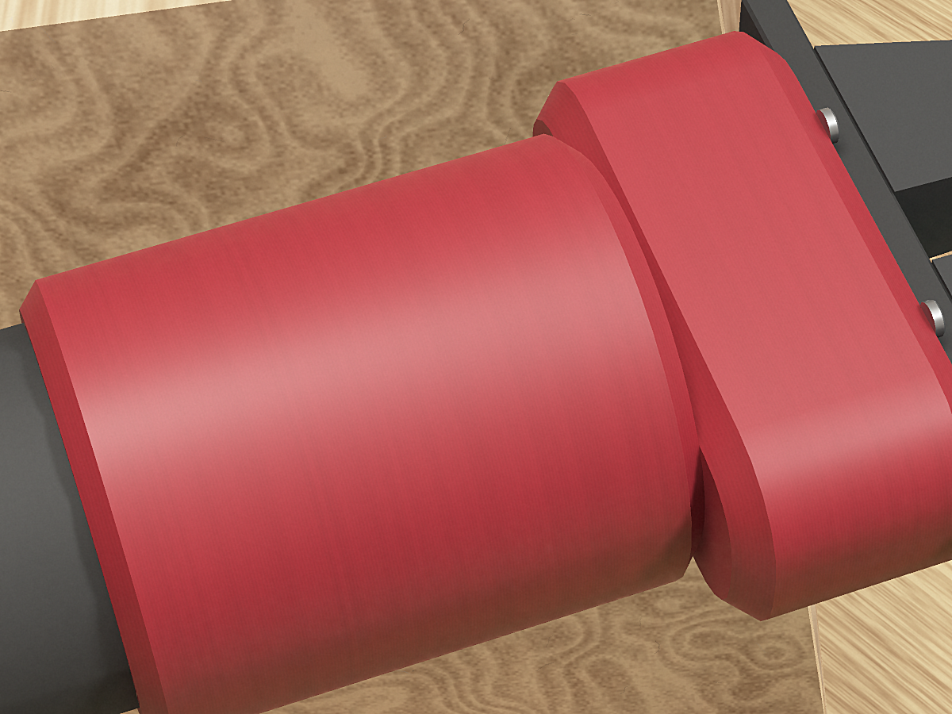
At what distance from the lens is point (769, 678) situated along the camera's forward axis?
58.4cm

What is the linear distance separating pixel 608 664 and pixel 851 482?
9.25 inches

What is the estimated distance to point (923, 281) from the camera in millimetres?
373

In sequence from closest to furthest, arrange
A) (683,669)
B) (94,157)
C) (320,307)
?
(320,307)
(94,157)
(683,669)

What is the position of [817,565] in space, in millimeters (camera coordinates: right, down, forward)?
(43, 26, 355)

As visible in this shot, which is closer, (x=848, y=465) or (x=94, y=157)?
(x=848, y=465)

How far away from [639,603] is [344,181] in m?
0.13

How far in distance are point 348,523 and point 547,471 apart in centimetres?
2.5

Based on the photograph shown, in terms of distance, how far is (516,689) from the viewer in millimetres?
587

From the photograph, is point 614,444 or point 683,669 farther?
point 683,669

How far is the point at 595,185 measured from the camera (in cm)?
35.7

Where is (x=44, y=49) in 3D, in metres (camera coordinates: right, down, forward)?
(-0.068, -0.049, 0.450)

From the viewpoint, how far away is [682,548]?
361mm

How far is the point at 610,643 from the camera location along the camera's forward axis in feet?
1.89

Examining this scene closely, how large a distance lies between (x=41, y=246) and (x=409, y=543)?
0.523ft

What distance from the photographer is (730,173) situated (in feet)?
1.23

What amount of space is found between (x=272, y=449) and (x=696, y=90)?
0.08 m

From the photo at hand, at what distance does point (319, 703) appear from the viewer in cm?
59.1

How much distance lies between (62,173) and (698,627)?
173mm

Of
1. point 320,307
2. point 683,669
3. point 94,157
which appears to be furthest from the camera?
point 683,669

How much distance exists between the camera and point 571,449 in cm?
34.7

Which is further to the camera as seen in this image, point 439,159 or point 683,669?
point 683,669

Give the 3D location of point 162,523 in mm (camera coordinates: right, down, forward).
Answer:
(-37, 20, 337)
